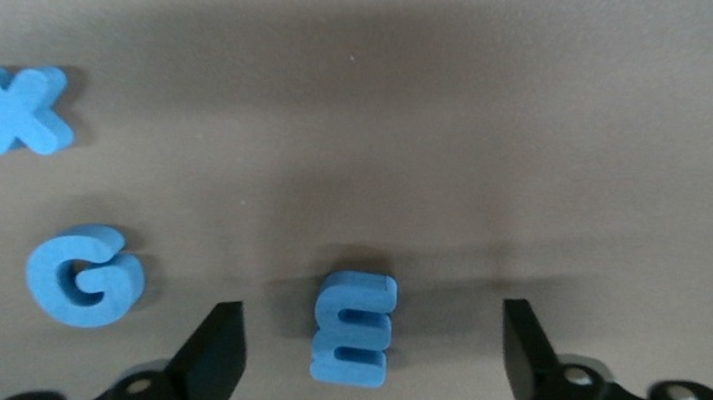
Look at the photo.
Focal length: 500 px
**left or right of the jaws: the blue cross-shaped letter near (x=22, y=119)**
Left

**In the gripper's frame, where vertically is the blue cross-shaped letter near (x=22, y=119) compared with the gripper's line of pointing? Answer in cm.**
6.7 cm up

